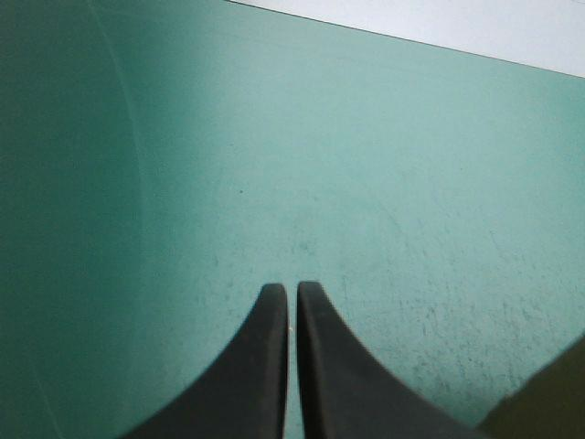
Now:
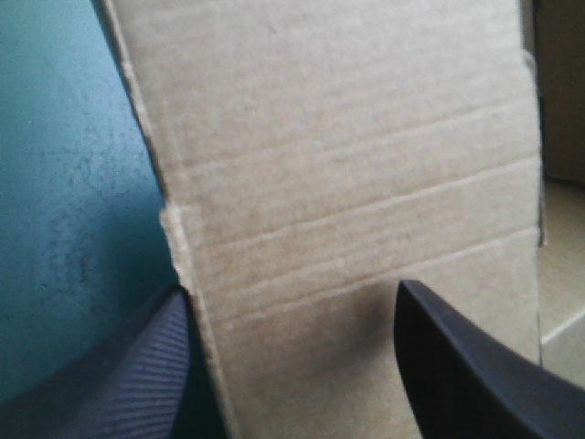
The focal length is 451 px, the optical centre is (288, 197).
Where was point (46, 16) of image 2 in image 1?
[387, 186]
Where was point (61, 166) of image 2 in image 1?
[416, 316]
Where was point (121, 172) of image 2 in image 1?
[461, 325]
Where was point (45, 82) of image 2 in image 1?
[394, 240]
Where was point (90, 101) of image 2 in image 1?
[428, 258]
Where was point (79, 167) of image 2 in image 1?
[429, 318]
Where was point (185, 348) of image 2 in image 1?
on the gripper
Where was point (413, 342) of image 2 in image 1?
on the gripper
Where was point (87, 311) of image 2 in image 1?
out of view
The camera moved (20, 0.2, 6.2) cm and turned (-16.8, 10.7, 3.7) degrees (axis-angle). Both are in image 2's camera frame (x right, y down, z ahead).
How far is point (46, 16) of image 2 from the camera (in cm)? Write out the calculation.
Match in image 1: (387, 186)
Lens distortion: small
With the camera's turn undone = (387, 186) rotated by (16.8, -10.7, -3.7) degrees = (298, 46)
Disparity in x = 298 − 46 = 252 px
Pixels from centre = 298 − 288 = 10 px
Depth = (focal length × move right − pixels from centre × move ahead) ÷ disparity = (451 × 20 − 10 × 6.2) ÷ 252 = (9020 − 62) ÷ 252 = 8958 ÷ 252 = 35.5 cm
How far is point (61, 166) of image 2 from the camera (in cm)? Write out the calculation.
Match in image 1: (416, 316)
Lens distortion: small
With the camera's turn undone = (416, 316) rotated by (16.8, -10.7, -3.7) degrees = (328, 174)
Disparity in x = 328 − 61 = 267 px
Pixels from centre = 328 − 288 = 40 px
Depth = (focal length × move right − pixels from centre × move ahead) ÷ disparity = (451 × 20 − 40 × 6.2) ÷ 267 = (9020 − 248) ÷ 267 = 8772 ÷ 267 = 32.9 cm
